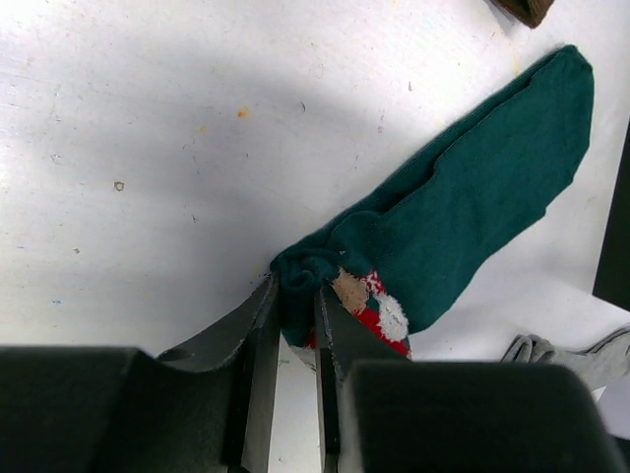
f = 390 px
Is it more than 7 centimetres in a straight line from the gripper's fingertips to the dark teal sock at (473, 197)? Format: JSON
Answer:
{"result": true}
Seen in this image, does the grey sock at (566, 349) lie right or left of the gripper? Format: JSON
Answer:
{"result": "right"}
Can you tell me whether moving the gripper 10 centimetres forward would bring its fingertips beyond the grey sock at (566, 349)? Format: JSON
Answer:
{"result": true}
To land on the grey sock at (566, 349), should the dark teal sock at (473, 197) move up or down on screen? Format: JSON
Answer:
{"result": "down"}
